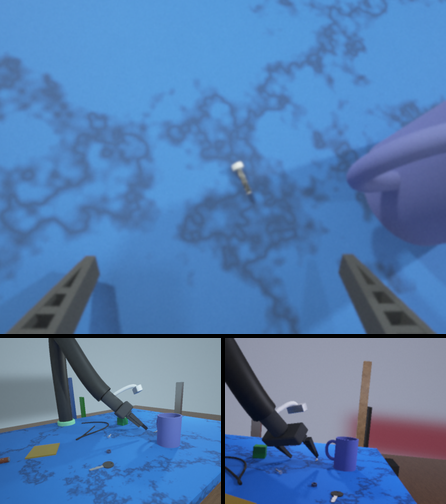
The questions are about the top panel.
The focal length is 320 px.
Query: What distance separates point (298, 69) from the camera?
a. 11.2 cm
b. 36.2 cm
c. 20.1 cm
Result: c. 20.1 cm
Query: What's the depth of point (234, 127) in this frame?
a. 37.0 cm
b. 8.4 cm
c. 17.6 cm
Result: c. 17.6 cm
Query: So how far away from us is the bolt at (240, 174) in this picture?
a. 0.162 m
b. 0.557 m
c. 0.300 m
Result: a. 0.162 m
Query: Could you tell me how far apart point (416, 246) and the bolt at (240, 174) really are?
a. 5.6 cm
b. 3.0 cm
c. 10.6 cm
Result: c. 10.6 cm
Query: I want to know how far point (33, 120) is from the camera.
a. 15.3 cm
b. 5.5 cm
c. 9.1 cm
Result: a. 15.3 cm
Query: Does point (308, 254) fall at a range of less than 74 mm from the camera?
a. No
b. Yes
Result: a. No
